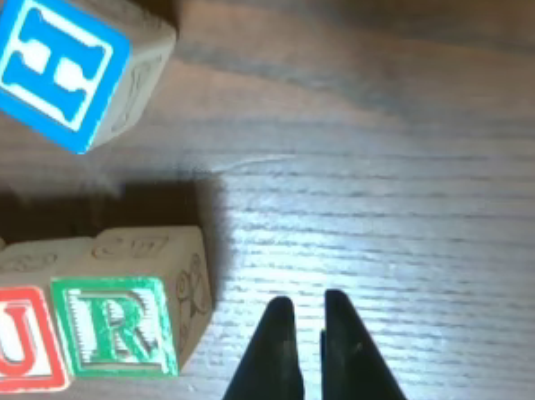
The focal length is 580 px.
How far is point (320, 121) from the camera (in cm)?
15.3
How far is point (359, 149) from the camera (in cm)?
15.3
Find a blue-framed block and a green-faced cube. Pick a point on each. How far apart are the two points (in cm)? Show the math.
Blue-framed block: at (56, 58), depth ≈ 12.8 cm
Green-faced cube: at (131, 291), depth ≈ 13.9 cm
Gap across the image ≈ 5.6 cm
Depth gap = 13.9 - 12.8 = 1.1 cm
Distance = √(gap across the image² + depth gap²) = √(5.6² + 1.1²) = 5.7 cm
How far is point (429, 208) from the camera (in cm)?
15.4
